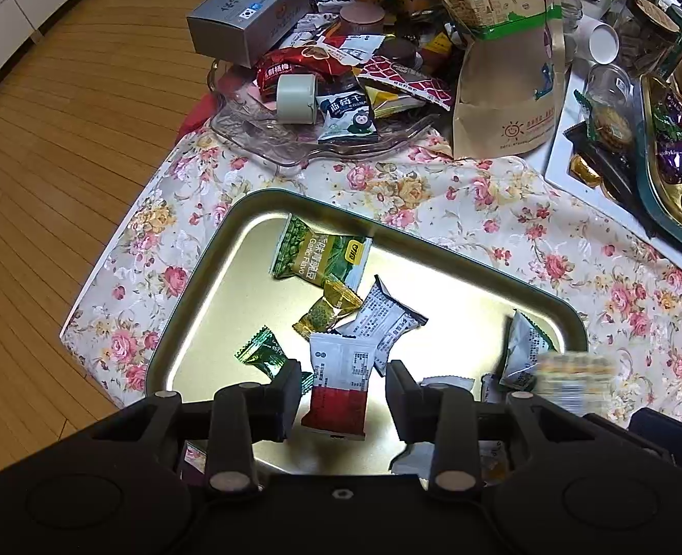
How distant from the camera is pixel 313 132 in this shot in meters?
0.33

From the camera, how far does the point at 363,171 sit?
309 mm

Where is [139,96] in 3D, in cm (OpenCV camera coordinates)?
(-51.0, -45.5, 79.1)

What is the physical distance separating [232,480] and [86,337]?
12.37 inches

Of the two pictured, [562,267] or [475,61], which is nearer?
[475,61]

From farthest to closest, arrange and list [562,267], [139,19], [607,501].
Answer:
[139,19]
[562,267]
[607,501]

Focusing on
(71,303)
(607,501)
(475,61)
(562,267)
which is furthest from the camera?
(71,303)

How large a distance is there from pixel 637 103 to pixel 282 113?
1.238ft

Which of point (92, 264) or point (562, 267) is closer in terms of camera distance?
point (562, 267)

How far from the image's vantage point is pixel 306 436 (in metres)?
0.27

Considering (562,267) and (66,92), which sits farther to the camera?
(66,92)

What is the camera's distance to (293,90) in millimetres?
298

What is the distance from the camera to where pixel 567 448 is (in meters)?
0.06

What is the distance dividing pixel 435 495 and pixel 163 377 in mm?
265

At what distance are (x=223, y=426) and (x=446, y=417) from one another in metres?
0.05

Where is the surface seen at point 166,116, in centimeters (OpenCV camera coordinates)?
(-40.2, -36.9, 76.1)

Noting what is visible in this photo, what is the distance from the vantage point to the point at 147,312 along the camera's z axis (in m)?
0.30

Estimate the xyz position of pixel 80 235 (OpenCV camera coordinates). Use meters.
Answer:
(-0.551, -0.089, 0.672)

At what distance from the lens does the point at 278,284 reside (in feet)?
0.99

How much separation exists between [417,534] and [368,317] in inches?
8.78

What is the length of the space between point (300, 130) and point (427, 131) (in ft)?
0.38

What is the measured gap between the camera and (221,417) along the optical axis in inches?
3.30

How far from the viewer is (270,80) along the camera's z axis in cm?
32.4
